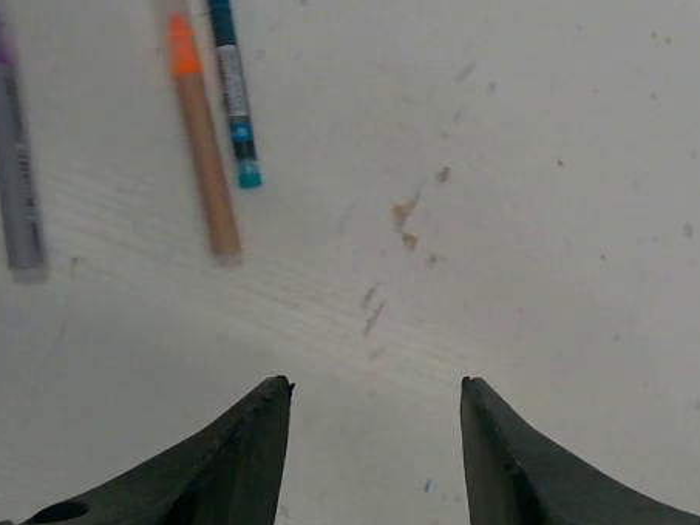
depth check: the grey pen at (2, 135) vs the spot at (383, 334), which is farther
The spot at (383, 334)

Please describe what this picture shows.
Three pen-like objects lie at the upper left of a pale, stained surface, with two dark gripper fingers reaching in from the bottom edge.

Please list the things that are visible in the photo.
Three pens or markers, two dark gripper fingers, a marked pale surface

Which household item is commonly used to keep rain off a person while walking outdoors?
An umbrella

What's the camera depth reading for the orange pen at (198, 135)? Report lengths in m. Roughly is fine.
Approximately 0.26m

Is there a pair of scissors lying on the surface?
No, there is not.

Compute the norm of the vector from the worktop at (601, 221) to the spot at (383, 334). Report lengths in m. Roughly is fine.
Approximately 0.14m

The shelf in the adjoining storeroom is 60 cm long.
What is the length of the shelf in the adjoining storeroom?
The shelf in the adjoining storeroom is 60 cm long.

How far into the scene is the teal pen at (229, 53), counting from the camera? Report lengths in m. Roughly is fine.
Approximately 0.26m

